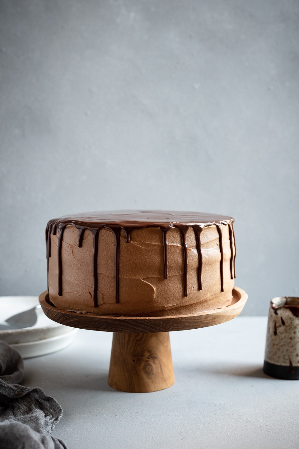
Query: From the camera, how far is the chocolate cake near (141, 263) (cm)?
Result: 71.0 cm.
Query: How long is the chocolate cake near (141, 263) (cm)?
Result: 21.0 cm.
